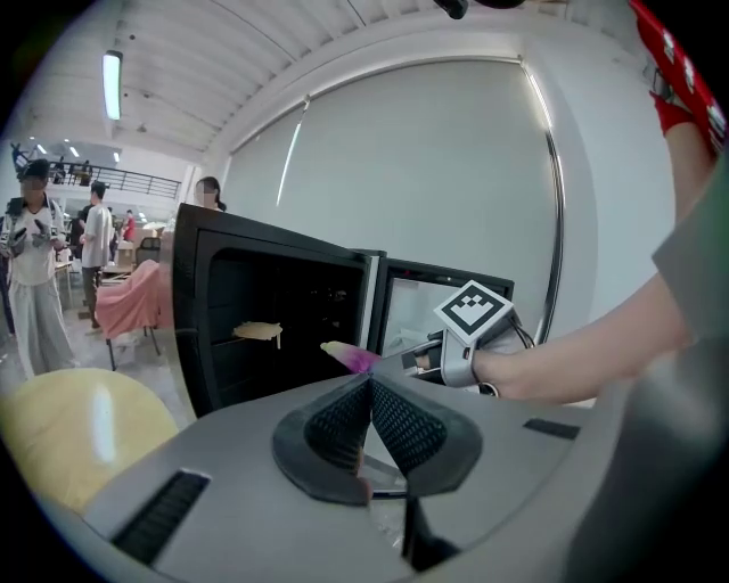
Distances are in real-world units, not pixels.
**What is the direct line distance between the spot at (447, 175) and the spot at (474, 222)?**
The vector from the spot at (447, 175) to the spot at (474, 222) has a length of 264 mm.

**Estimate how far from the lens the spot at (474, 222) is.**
Looking through the camera, the spot at (474, 222) is about 658 mm away.

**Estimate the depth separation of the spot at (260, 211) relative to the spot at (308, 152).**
The depth gap between the spot at (308, 152) and the farther spot at (260, 211) is 275 mm.

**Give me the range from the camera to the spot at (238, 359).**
The spot at (238, 359) lies at roughly 424 mm from the camera.

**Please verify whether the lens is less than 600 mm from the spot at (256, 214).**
Nope

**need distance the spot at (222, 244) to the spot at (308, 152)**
The direct distance between the spot at (222, 244) and the spot at (308, 152) works out to 1397 mm.

